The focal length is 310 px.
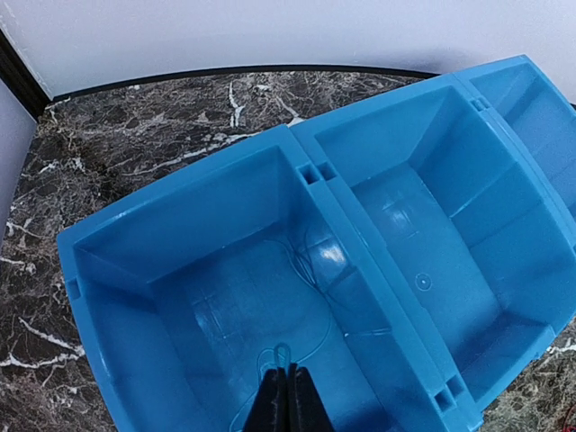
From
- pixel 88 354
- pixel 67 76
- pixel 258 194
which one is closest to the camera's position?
pixel 88 354

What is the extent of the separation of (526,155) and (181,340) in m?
0.31

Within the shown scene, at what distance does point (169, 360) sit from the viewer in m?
0.20

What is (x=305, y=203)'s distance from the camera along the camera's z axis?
0.564ft

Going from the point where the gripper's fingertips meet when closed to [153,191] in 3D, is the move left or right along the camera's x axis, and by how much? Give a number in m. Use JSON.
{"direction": "left", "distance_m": 0.071}

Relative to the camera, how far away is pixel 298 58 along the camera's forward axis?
374 mm

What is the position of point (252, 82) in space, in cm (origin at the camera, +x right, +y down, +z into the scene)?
(-3.3, -16.1, 34.4)

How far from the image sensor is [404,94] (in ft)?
0.63

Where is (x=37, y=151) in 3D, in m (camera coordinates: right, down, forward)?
(-0.316, -0.085, 0.309)

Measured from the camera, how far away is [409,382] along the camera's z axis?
134mm

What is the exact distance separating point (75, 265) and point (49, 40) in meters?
0.35

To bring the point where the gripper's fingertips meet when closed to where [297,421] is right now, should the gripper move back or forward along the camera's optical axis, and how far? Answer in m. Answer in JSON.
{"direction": "back", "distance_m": 0.030}

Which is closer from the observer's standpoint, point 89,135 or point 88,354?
point 88,354

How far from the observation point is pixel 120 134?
0.32 metres

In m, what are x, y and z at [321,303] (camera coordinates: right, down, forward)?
(0.034, 0.070, 0.243)

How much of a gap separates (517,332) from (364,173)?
21.0cm

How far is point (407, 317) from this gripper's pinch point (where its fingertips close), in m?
0.07

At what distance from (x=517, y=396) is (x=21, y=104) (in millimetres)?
736

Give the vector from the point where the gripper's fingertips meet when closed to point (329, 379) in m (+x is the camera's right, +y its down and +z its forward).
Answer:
(0.037, 0.074, 0.127)

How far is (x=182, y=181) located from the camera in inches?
6.28

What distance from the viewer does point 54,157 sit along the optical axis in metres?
0.30

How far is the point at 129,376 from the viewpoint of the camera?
0.14 metres

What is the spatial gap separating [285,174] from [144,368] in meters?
0.14

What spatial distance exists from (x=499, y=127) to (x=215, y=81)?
307 millimetres

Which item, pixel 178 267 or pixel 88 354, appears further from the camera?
pixel 178 267

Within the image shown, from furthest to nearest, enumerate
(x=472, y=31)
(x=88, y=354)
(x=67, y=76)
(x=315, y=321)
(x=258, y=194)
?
(x=67, y=76), (x=472, y=31), (x=315, y=321), (x=258, y=194), (x=88, y=354)

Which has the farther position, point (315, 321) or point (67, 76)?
point (67, 76)
